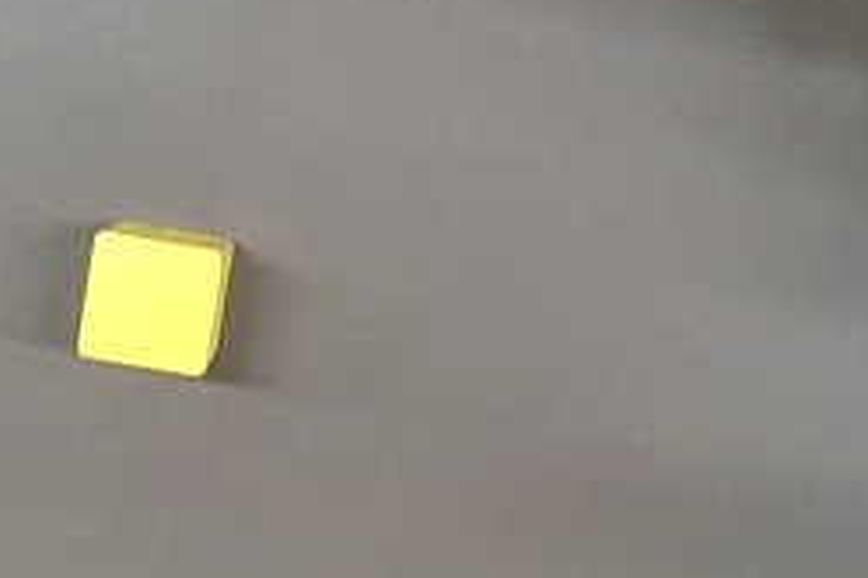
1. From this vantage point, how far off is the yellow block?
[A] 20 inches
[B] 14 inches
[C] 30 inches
A
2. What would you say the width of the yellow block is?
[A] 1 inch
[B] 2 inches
B
